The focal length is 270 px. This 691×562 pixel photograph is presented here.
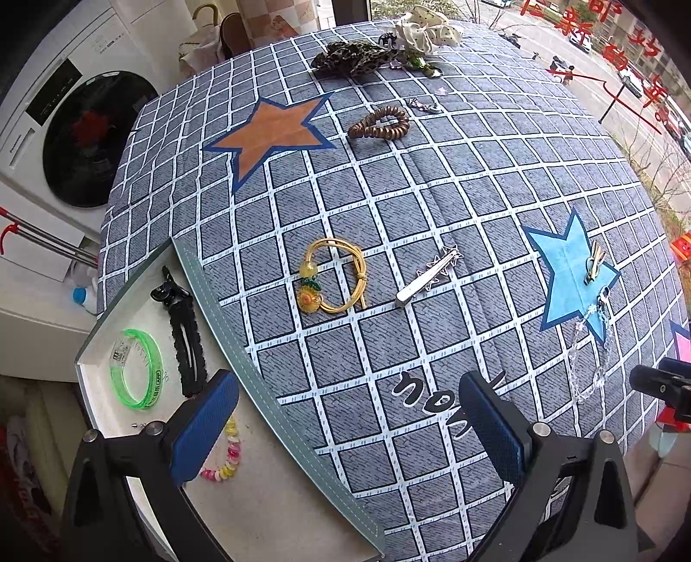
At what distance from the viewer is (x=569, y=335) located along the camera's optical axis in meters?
0.165

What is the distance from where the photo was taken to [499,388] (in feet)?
0.538

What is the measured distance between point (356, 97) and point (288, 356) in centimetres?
28.1

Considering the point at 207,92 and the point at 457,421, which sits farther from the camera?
the point at 207,92

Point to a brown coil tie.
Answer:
(380,123)

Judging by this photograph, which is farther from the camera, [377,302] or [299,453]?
[377,302]

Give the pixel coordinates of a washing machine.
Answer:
(87, 138)

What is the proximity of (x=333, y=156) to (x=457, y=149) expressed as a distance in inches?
4.73

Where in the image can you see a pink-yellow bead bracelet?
(225, 458)

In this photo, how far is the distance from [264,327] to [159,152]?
30.8 centimetres

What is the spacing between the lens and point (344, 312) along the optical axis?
7.47 inches

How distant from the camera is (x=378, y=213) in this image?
8.08 inches

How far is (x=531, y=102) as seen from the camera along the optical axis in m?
0.227

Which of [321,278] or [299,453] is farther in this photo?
[321,278]

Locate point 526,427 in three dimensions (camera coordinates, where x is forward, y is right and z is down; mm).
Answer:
(62, 56, 42)

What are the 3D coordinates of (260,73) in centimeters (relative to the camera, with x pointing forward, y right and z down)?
(28.7, -13.6, -34.2)

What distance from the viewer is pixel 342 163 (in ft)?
0.722

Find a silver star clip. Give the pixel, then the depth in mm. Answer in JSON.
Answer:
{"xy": [430, 277], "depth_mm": 181}

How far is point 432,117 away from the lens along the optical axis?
0.741 ft

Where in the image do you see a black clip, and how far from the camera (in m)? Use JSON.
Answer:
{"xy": [184, 337], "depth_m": 0.191}

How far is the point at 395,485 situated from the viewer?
15.6 centimetres

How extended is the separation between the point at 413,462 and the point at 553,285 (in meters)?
0.180

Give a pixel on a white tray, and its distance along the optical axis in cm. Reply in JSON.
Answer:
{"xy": [266, 488], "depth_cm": 16.0}
